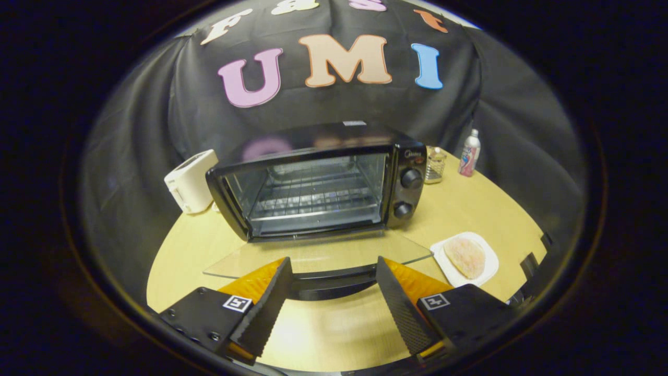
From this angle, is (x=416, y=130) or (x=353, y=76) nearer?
(x=353, y=76)

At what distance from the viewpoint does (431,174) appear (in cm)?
45.6

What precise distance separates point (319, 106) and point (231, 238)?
0.59 meters

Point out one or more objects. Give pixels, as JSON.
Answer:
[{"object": "wire rack", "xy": [313, 201]}, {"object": "glass jar", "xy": [434, 164]}, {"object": "white pop-up toaster", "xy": [190, 180]}, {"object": "round wooden table", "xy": [485, 209]}, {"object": "white square plate", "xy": [488, 269]}, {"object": "black toaster oven", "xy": [318, 177]}]

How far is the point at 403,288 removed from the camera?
3.44 inches

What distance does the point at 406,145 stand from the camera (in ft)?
0.71

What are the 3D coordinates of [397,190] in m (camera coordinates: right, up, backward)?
(0.096, 0.008, -0.261)

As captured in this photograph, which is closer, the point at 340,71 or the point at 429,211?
the point at 429,211

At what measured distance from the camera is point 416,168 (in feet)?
0.78

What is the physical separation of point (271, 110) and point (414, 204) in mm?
629

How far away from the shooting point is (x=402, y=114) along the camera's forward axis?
0.63 metres

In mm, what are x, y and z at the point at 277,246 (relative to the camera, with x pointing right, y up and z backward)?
(-118, -117, -307)

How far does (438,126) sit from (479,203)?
20.38 inches

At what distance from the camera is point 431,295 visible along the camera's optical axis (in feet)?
0.22

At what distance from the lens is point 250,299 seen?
6.6 cm

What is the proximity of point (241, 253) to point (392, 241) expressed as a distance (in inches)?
11.98

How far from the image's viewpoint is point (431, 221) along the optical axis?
0.34 meters

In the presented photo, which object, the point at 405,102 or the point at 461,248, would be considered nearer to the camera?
the point at 461,248
